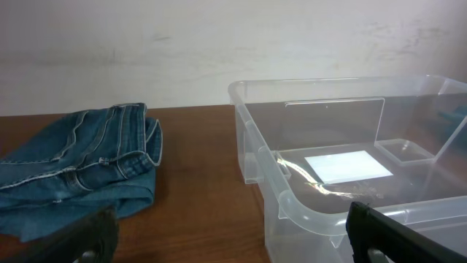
Is the jeans at (82, 169) neither left of the centre nor in the exact middle of the photo?
A. no
B. yes
A
If the jeans at (82, 169) were pushed sideways toward the image's middle, would it go right or left?
A. right
B. left
A
